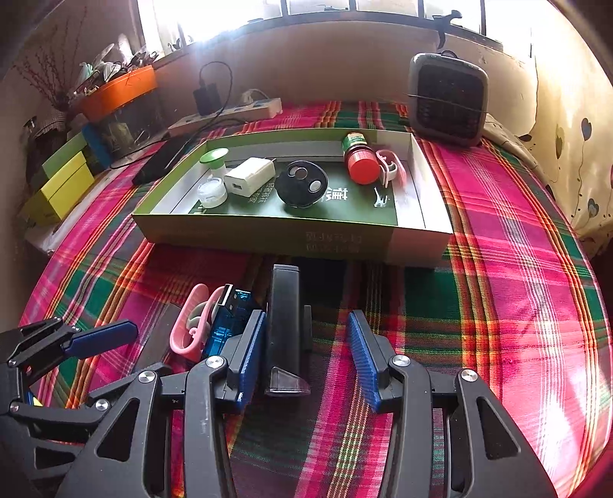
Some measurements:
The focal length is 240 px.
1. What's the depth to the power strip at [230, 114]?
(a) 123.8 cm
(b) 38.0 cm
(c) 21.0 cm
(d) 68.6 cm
(b) 38.0 cm
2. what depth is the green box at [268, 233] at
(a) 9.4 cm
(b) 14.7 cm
(b) 14.7 cm
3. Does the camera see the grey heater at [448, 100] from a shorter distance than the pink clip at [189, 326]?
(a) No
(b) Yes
(a) No
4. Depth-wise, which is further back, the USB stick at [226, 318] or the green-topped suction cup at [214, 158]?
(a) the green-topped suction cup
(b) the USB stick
(a) the green-topped suction cup
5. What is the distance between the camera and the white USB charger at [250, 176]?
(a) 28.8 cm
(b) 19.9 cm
(b) 19.9 cm
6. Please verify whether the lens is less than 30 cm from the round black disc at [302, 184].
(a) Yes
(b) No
(a) Yes
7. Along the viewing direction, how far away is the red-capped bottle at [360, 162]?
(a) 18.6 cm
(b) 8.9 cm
(a) 18.6 cm
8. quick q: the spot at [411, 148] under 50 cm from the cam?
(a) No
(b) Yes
(b) Yes
